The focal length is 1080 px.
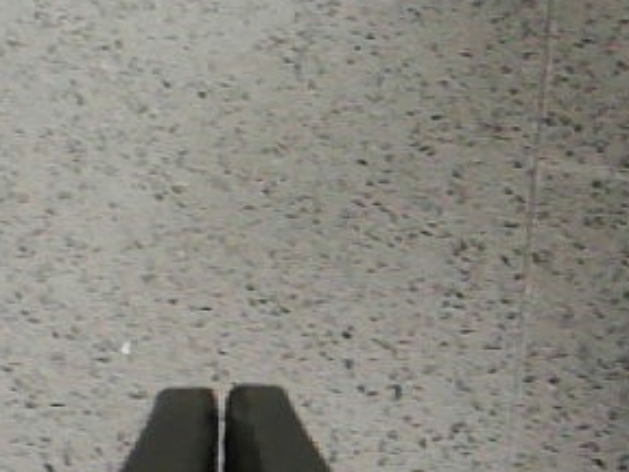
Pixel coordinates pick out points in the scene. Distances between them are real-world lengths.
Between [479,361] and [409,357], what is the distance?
0.065ft

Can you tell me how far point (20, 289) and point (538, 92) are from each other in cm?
16.6

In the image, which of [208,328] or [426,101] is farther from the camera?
[426,101]

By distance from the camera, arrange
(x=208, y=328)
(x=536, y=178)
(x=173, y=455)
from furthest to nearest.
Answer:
1. (x=536, y=178)
2. (x=208, y=328)
3. (x=173, y=455)

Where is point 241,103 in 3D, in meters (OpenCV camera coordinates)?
(-0.022, -0.040, 0.325)

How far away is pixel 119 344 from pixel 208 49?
9.5 cm

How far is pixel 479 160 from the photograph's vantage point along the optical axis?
328 mm

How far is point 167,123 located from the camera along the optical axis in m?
0.320

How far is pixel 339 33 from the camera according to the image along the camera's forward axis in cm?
33.5

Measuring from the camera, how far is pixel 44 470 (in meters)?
0.290

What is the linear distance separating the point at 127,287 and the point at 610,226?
142mm

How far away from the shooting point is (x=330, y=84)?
0.330 metres

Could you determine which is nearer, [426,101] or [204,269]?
[204,269]

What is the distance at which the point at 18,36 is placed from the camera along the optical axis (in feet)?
1.061

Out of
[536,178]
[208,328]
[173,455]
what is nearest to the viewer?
[173,455]

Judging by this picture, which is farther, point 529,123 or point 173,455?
point 529,123

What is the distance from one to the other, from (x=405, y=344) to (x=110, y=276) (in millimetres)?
86

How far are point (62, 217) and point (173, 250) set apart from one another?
0.034m

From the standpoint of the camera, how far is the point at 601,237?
0.326 meters

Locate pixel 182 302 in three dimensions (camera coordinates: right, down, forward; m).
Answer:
(-0.038, 0.019, 0.306)

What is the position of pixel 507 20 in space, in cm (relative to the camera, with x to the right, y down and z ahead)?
(6.0, -6.7, 34.2)

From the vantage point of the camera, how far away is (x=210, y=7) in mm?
332

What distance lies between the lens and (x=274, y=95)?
0.327 metres
